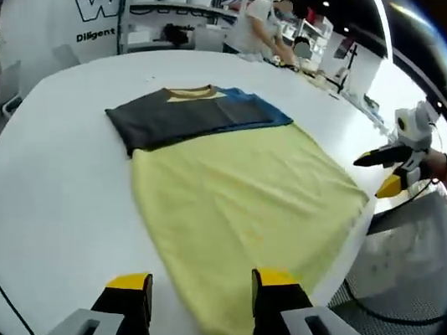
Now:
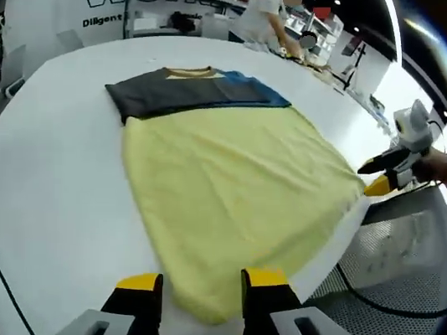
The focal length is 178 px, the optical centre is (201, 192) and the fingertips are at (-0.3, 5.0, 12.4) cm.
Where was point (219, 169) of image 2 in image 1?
[234, 203]
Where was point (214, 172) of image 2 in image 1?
[229, 206]
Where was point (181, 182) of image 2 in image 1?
[194, 218]
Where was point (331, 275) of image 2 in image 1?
[338, 293]
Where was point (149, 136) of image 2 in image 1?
[157, 169]
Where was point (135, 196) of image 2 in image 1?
[151, 237]
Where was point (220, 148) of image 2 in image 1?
[230, 179]
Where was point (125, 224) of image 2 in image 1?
[137, 256]
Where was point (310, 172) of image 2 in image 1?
[316, 194]
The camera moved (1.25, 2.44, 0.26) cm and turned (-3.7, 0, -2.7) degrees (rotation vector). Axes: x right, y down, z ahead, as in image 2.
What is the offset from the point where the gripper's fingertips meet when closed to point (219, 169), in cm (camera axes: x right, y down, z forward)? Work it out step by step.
Same point in image 1: (234, 203)
Lens distortion: small
With the camera's turn undone = (234, 203) rotated by (3.7, 0, 2.7) degrees = (234, 193)
Disparity in y = 193 - 169 = 24 px
Pixels from centre = 193 - 192 = 1 px
Depth = (focal length · move down - pixels from centre · move ahead) / disparity = (178 · 2.44 - 1 · 0.26) / 24 = (434.32 - 0.26) / 24 = 434.06 / 24 = 18.1 cm
Right of the camera = (x - centre x) · depth / focal length = (219 - 201) · 18.1 / 178 = 1.8 cm
Down from the camera = (y - centre y) · depth / focal length = (169 - 192) · 18.1 / 178 = -2.3 cm
From the fingertips = (right, down, depth) - fingertips = (1.8, -2.3, 18.1) - (-0.3, 5.0, 12.4) = (2.1, -7.3, 5.7) cm
Between the fingers? no
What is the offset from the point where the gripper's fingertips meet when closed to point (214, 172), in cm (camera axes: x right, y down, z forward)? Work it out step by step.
Same point in image 1: (229, 206)
Lens distortion: small
With the camera's turn undone = (229, 206) rotated by (3.7, 0, 2.7) degrees = (228, 196)
Disparity in y = 196 - 172 = 24 px
Pixels from centre = 196 - 192 = 4 px
Depth = (focal length · move down - pixels from centre · move ahead) / disparity = (178 · 2.44 - 4 · 0.26) / 24 = (434.32 - 1.04) / 24 = 433.28 / 24 = 18.1 cm
Right of the camera = (x - centre x) · depth / focal length = (214 - 201) · 18.1 / 178 = 1.3 cm
Down from the camera = (y - centre y) · depth / focal length = (172 - 192) · 18.1 / 178 = -2.0 cm
From the fingertips = (right, down, depth) - fingertips = (1.3, -2.0, 18.1) - (-0.3, 5.0, 12.4) = (1.6, -7.0, 5.7) cm
Between the fingers? no
